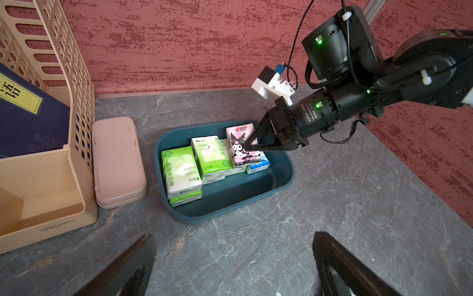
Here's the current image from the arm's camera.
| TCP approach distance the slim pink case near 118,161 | 0.177 m |
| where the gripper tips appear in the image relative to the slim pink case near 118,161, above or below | Below |
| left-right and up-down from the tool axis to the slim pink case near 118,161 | Left: 0.196 m, down: 0.059 m |
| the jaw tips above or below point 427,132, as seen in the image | Below |
